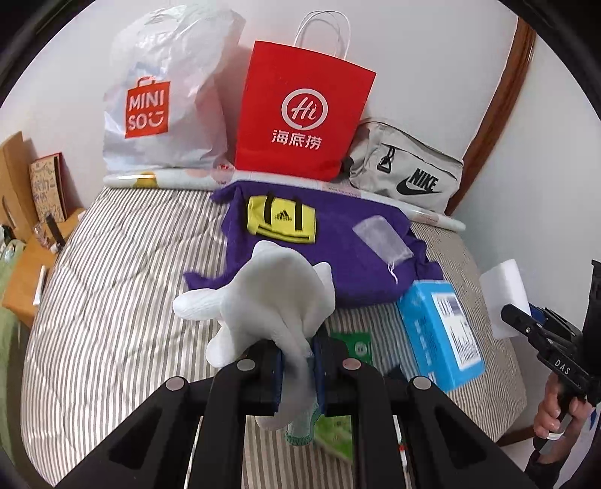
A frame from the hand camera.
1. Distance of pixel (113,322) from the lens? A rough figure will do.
20 cm
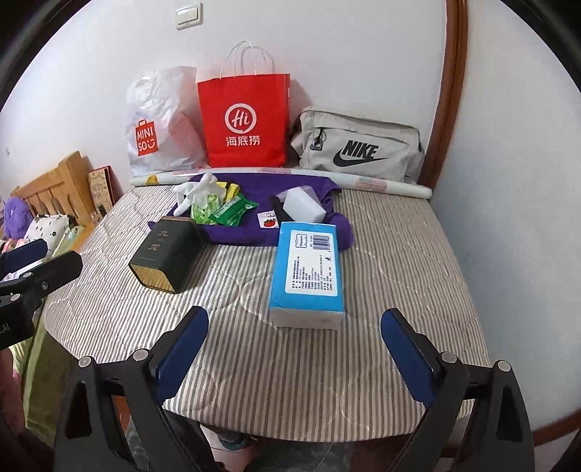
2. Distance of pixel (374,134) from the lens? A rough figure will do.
50 cm
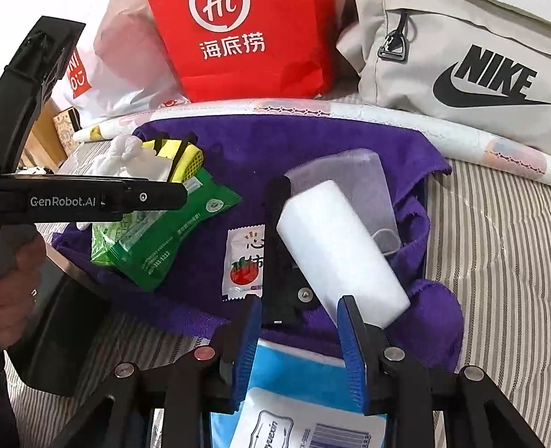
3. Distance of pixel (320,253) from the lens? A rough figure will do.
15 cm
